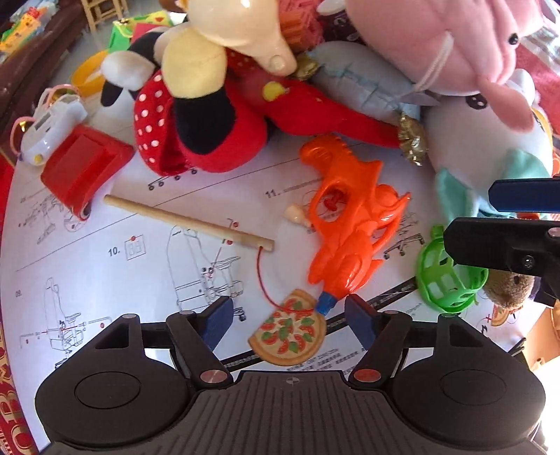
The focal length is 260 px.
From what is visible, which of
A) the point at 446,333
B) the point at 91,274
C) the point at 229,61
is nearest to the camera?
the point at 446,333

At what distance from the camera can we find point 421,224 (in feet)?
0.656

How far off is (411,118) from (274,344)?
0.176 m

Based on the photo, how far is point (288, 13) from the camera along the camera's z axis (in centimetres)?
15.7

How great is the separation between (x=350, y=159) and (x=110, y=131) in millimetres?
242

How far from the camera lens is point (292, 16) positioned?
156mm

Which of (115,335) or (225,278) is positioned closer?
(115,335)

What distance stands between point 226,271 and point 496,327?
23.7 centimetres

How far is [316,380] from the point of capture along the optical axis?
0.057 metres

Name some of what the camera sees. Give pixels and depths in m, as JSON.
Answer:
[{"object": "toy pizza slice", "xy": [289, 333], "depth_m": 0.162}, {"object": "red polka-dot doll", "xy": [196, 116], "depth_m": 0.129}, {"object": "wooden stick", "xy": [189, 222], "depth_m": 0.180}, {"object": "printed sheet", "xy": [140, 266], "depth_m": 0.168}, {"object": "red plastic block", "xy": [81, 165], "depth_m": 0.175}, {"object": "green cage ball", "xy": [445, 280], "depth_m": 0.159}]

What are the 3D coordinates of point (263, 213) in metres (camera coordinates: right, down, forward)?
(-0.020, -0.018, 0.191)

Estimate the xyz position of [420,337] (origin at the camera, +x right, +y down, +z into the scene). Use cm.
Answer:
(4.9, 3.8, 8.6)

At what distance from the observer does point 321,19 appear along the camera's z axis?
0.167 metres

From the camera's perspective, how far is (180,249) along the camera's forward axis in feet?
0.576

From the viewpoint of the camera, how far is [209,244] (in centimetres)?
17.9

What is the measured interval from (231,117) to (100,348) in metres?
0.138

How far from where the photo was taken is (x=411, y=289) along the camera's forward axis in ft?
0.589

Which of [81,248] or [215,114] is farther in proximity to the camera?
[81,248]
